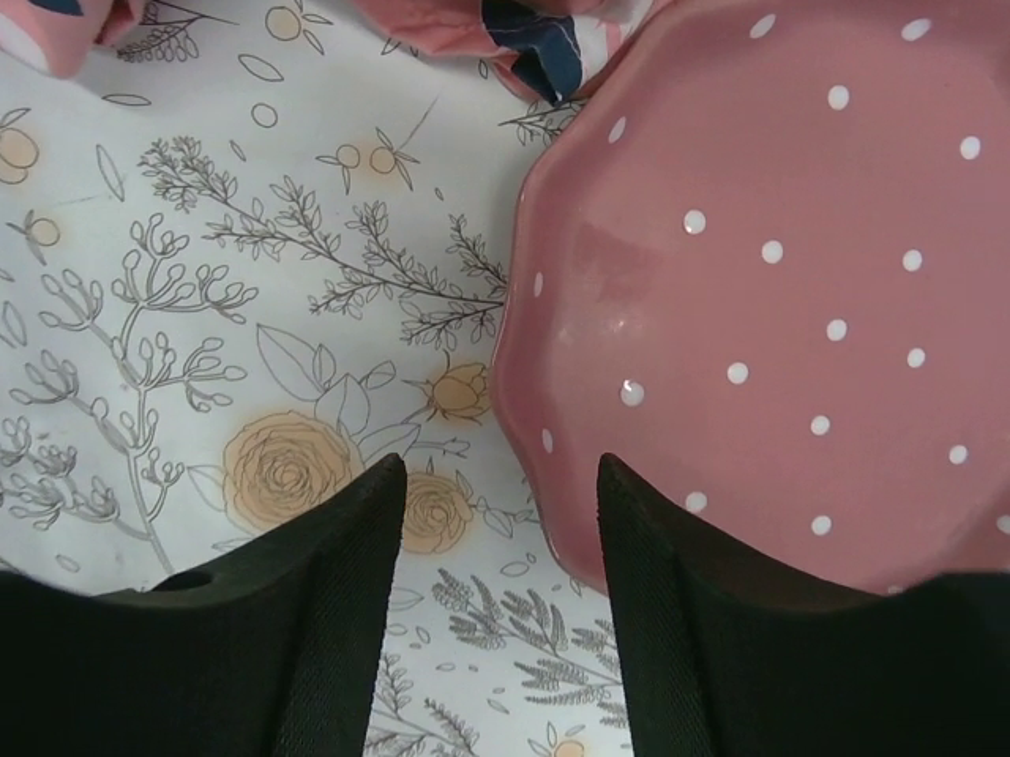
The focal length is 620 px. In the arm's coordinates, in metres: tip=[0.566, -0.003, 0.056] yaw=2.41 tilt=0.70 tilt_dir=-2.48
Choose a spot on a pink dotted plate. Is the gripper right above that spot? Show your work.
Pink dotted plate: at (759, 300)
Where the gripper would land: (483, 428)
Gap right in the image ≈ 0.078 m
Gap up in the image ≈ 0.037 m
Image right, in the arm's axes = (cos(yaw), sin(yaw)) = (cos(2.41), sin(2.41)) = (-0.744, 0.668)
Image up, in the arm's axes = (-sin(yaw), cos(yaw)) = (-0.668, -0.744)
Move = gap right * image right + gap up * image up = 0.078 * (-0.744, 0.668) + 0.037 * (-0.668, -0.744) = (-0.083, 0.025) m
Target = tip + move = (0.566, -0.003) + (-0.083, 0.025) = (0.483, 0.022) m
Distance to move = sqrt((-0.083)^2 + 0.025^2) = 0.087 m
Lined up (within 0.02 m)? 0.087 >= 0.02, so no
